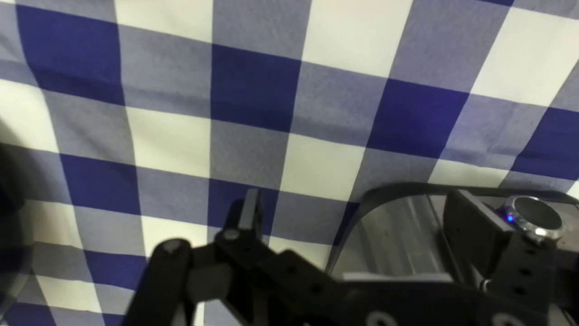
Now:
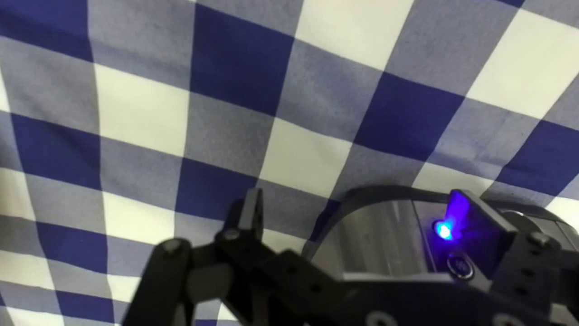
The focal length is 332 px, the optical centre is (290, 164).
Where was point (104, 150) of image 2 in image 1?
[141, 178]
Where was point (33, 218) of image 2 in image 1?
[81, 246]
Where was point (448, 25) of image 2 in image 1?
[443, 31]
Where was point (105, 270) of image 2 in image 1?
hidden
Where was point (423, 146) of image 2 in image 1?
[434, 144]
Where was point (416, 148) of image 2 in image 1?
[427, 146]
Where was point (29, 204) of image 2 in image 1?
[77, 233]
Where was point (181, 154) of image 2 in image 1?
[207, 175]
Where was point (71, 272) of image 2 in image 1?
[118, 293]
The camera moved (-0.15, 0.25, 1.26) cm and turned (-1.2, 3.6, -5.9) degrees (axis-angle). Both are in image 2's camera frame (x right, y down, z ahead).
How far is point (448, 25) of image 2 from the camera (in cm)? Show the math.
In image 1: (443, 31)
Lens distortion: small
With the camera's turn undone = (443, 31) rotated by (1.2, -3.6, 5.9) degrees = (432, 42)
Disparity in y = 42 - 25 = 17 px
Pixels from centre = 42 - 164 = -122 px
Depth = (focal length * move down - pixels from centre * move ahead) / disparity = (332 * 0.25 - (-122) * 1.26) / 17 = (83 - (-153.72)) / 17 = 236.72 / 17 = 13.9 cm
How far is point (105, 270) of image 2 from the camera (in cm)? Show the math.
In image 1: hidden, so can't triangulate
Estimated depth: about 25.0 cm
